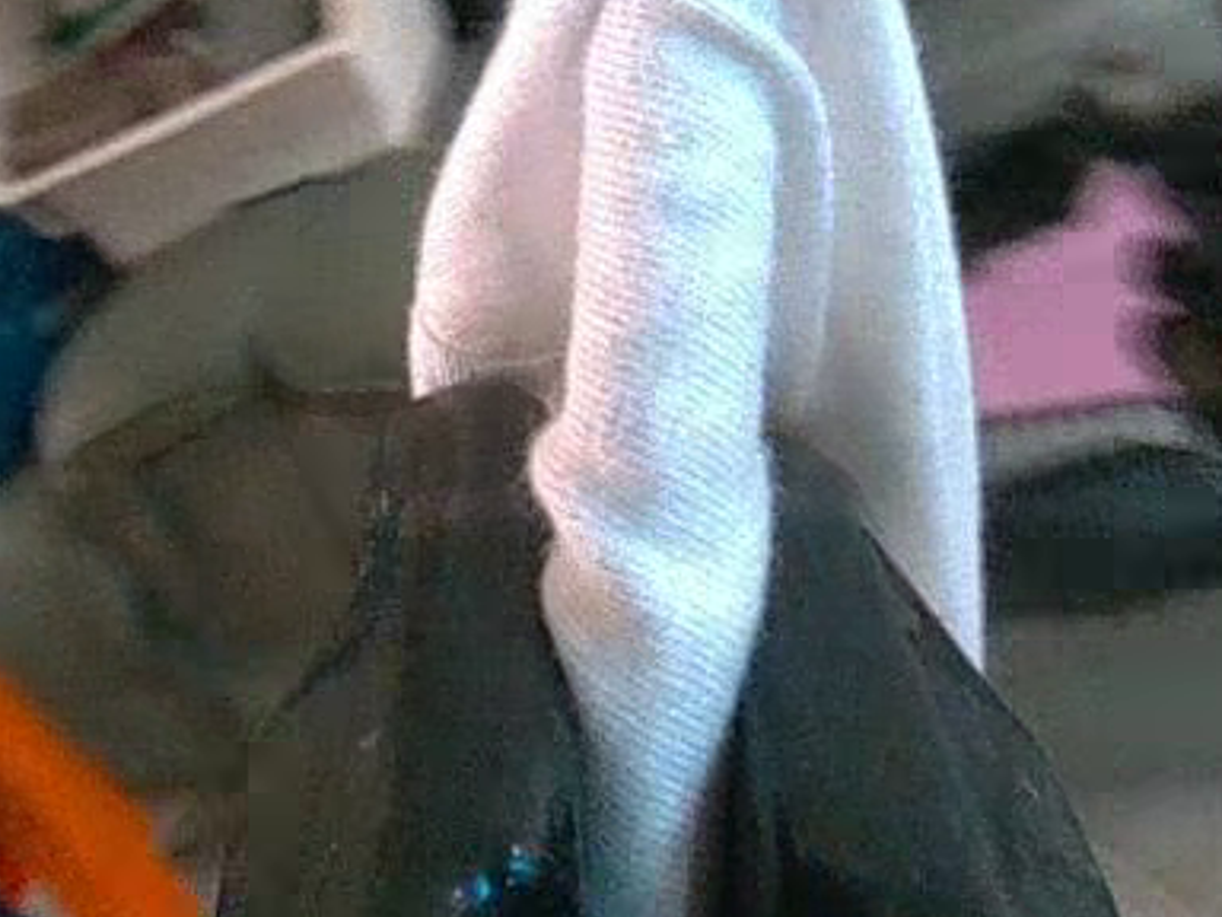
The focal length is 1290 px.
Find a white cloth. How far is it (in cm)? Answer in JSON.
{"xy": [688, 218], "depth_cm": 6.6}
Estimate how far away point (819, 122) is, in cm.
7.6
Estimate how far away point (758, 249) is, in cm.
6.8
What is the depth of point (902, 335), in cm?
8.9
